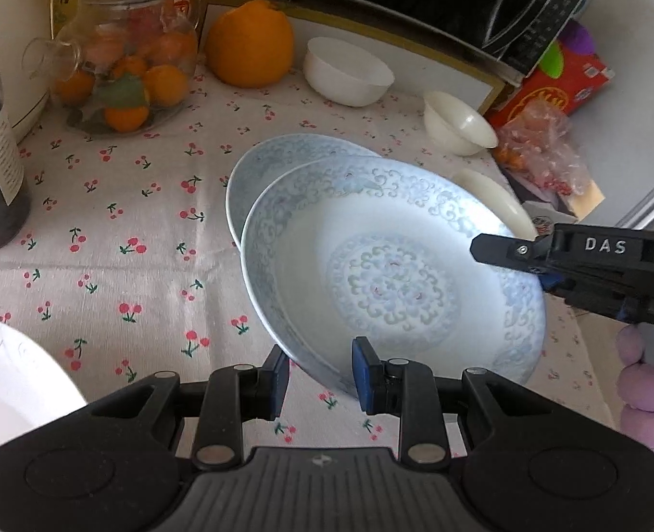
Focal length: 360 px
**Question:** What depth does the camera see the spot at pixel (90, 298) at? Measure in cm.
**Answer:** 17.7cm

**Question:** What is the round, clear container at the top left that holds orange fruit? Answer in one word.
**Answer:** Jar

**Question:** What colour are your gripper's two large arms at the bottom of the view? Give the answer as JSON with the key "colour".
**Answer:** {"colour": "black"}

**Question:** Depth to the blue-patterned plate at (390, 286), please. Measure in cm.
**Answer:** 20.4cm

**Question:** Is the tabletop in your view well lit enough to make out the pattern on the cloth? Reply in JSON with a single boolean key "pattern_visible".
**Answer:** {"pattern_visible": true}

